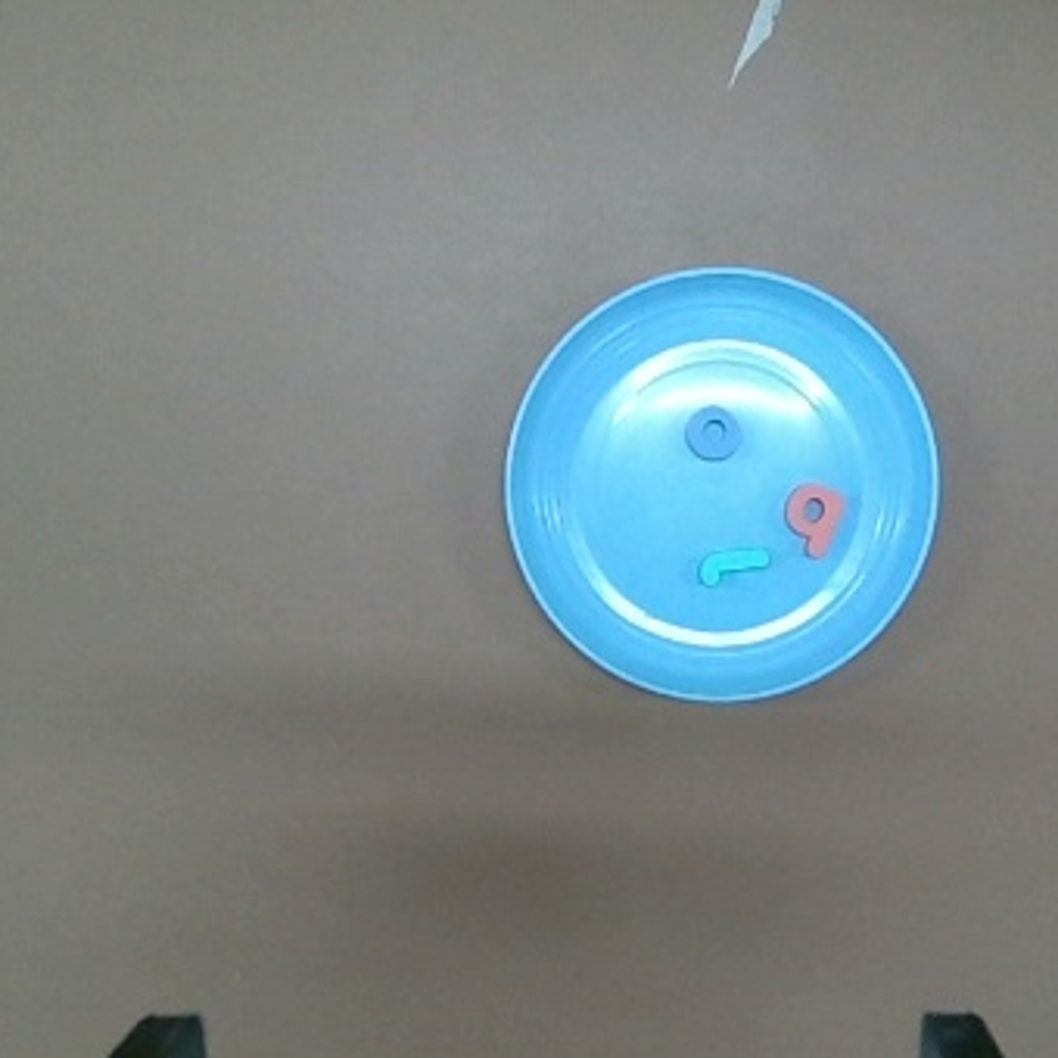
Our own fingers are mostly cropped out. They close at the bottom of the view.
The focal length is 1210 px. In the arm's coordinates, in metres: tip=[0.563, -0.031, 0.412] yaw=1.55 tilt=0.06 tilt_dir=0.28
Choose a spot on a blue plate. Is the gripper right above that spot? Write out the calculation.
Blue plate: pixel (605, 574)
Where the gripper would land: (609, 592)
Gap right in the image ≈ -0.002 m
Gap up in the image ≈ 0.009 m
Image right, in the arm's axes = (cos(yaw), sin(yaw)) = (cos(1.55), sin(1.55)) = (0.021, 1.000)
Image up, in the arm's axes = (-sin(yaw), cos(yaw)) = (-1.000, 0.021)
Move = gap right × image right + gap up × image up = -0.002 × (0.021, 1.000) + 0.009 × (-1.000, 0.021) = (-0.009, -0.002) m
New position = tip + move = (0.563, -0.031) + (-0.009, -0.002) = (0.554, -0.033) m
Distance to move = √((-0.009)² + (-0.002)²) = 0.009 m
Lined up (within 0.02 m)? 0.009 < 0.02, so yes
